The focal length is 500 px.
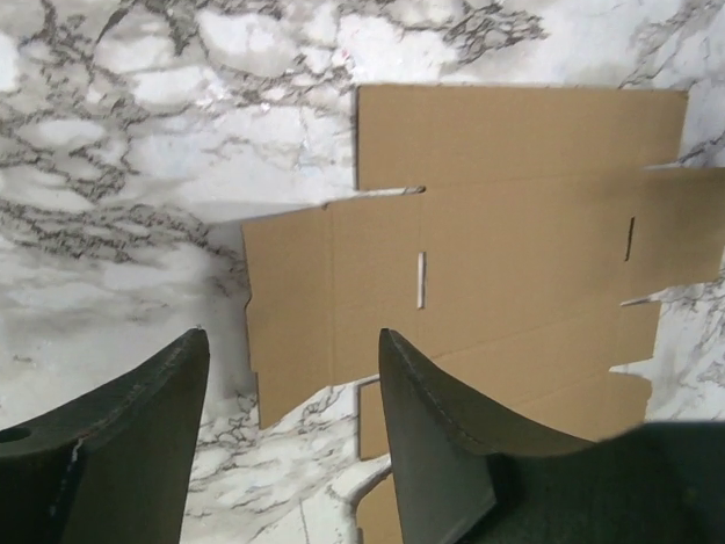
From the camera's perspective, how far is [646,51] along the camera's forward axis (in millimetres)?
321

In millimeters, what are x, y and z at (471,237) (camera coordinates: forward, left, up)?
(275, -57, 18)

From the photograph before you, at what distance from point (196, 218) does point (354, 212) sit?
0.073m

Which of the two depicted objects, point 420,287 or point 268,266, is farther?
point 420,287

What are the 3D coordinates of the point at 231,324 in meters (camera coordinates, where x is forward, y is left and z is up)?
(0.210, 0.056, -0.022)

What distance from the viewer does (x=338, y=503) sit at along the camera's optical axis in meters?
0.264

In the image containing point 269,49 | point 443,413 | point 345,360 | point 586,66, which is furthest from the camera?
point 586,66

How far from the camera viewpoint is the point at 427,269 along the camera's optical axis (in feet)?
0.862

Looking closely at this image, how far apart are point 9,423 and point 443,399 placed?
0.543 ft

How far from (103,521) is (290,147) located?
0.538 ft

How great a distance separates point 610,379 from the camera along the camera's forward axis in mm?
380

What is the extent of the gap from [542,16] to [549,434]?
0.835 ft

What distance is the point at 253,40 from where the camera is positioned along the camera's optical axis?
0.624 ft

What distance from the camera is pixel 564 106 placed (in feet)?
0.956

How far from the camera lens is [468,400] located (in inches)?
3.69

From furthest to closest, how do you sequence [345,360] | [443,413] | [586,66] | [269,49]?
[586,66]
[345,360]
[269,49]
[443,413]

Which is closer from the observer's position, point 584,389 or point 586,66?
point 586,66

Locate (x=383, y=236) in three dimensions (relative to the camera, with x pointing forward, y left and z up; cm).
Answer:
(24.3, -0.9, 1.7)

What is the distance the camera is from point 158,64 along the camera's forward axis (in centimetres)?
17.4

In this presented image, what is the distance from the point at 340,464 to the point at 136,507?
18.8 centimetres

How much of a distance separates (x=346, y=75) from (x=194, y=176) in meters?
0.079

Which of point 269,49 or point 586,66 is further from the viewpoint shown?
point 586,66

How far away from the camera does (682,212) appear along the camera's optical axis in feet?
1.255
